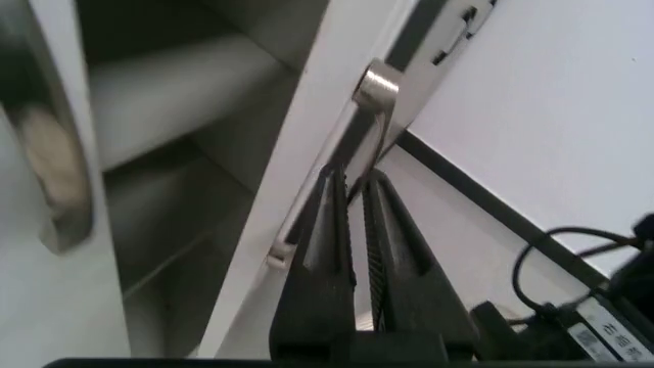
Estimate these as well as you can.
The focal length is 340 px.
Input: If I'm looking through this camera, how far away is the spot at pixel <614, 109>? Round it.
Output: Roughly 91 cm from the viewpoint.
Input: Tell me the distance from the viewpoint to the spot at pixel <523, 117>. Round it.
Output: The camera is 89 cm from the spot at pixel <523, 117>.
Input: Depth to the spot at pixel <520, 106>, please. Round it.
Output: Depth: 89 cm.
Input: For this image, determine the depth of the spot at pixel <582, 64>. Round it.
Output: Close to 90 cm.
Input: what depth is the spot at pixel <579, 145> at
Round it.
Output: I'd say 89 cm.
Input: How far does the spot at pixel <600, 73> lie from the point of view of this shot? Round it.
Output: It's about 90 cm away.
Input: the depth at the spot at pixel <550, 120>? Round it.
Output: The camera is 87 cm from the spot at pixel <550, 120>.
